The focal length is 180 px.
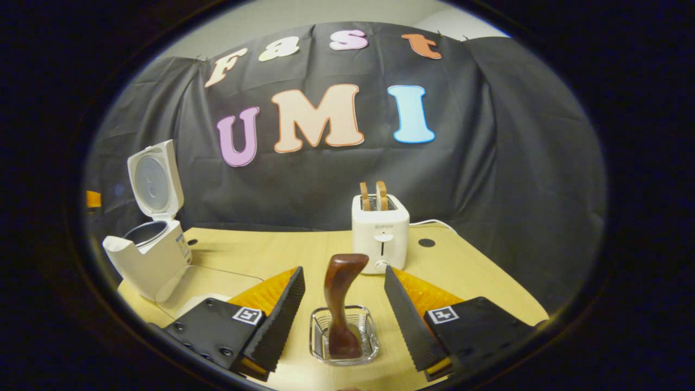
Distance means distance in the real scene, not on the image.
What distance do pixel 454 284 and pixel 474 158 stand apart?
1.965 feet

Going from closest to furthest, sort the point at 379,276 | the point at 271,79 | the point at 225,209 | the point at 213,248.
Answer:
the point at 379,276 < the point at 213,248 < the point at 271,79 < the point at 225,209

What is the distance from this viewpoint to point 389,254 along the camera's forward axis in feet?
1.152

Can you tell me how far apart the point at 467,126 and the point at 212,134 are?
1.204 m

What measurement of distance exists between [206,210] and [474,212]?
1322 mm

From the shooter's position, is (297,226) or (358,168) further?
(297,226)

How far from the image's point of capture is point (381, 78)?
22.35 inches

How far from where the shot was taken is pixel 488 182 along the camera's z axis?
0.619 metres

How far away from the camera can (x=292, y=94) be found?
1.934 feet

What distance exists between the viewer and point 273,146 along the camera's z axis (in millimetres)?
645

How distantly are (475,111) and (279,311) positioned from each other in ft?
3.121

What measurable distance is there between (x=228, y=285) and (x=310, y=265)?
239mm

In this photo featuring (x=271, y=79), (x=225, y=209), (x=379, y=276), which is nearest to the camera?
(x=379, y=276)

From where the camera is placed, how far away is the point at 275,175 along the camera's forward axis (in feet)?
2.228

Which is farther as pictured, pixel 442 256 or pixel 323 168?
pixel 323 168

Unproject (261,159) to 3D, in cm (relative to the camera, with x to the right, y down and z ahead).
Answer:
(-36.9, -19.5, 66.0)

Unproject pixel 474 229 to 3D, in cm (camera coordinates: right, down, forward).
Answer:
(61.5, 16.5, 67.3)

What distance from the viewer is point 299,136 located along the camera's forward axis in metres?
0.639

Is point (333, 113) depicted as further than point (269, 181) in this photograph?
No

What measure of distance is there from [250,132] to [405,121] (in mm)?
660

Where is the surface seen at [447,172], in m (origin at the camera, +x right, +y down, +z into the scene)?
(0.407, -0.123, 0.620)

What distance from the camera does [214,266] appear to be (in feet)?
1.211

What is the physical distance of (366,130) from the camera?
62.5 cm
